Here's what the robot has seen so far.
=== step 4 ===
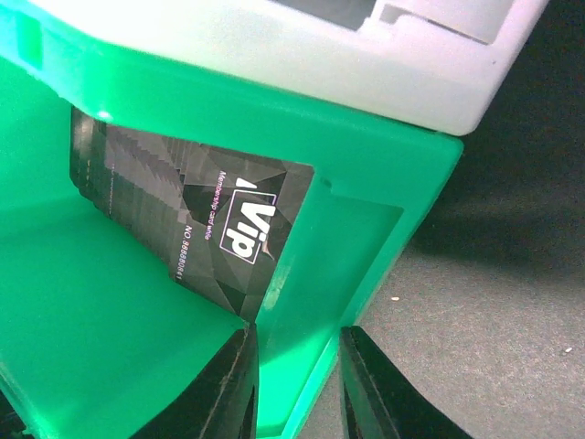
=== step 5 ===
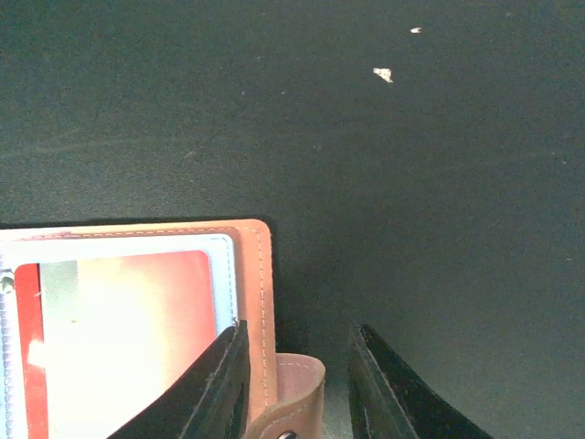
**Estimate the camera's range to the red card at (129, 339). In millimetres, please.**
roughly 101 mm

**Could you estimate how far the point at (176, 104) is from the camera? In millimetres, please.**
roughly 111 mm

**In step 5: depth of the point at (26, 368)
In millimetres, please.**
roughly 100 mm

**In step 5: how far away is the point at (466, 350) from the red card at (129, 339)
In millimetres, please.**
roughly 105 mm

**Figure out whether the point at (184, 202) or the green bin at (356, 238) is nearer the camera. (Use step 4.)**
the green bin at (356, 238)

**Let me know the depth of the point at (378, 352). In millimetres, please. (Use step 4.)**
roughly 73 mm

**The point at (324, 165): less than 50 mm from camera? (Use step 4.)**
no

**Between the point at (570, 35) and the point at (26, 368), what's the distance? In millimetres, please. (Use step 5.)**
roughly 198 mm

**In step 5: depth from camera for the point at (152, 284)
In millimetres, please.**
roughly 101 mm

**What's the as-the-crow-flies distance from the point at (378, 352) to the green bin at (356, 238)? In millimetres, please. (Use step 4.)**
roughly 24 mm

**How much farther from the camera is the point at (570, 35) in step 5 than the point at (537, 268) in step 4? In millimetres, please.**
26 mm

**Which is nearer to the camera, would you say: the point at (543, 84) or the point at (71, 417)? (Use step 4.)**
the point at (543, 84)

